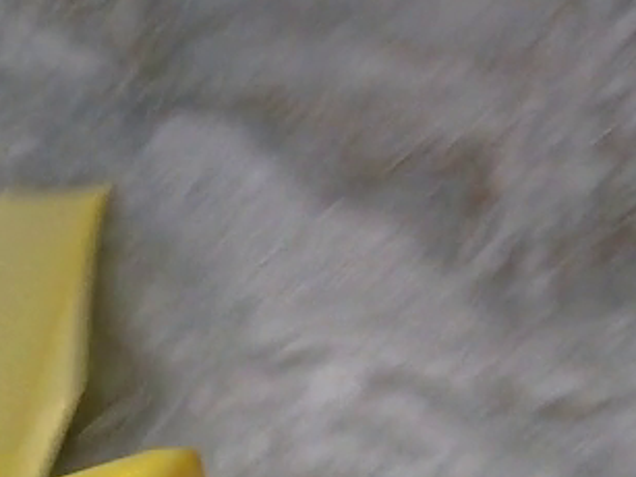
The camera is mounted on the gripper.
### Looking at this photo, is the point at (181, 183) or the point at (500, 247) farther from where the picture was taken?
the point at (181, 183)

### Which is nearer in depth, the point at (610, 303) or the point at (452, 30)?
the point at (610, 303)

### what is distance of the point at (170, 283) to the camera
34.1 cm

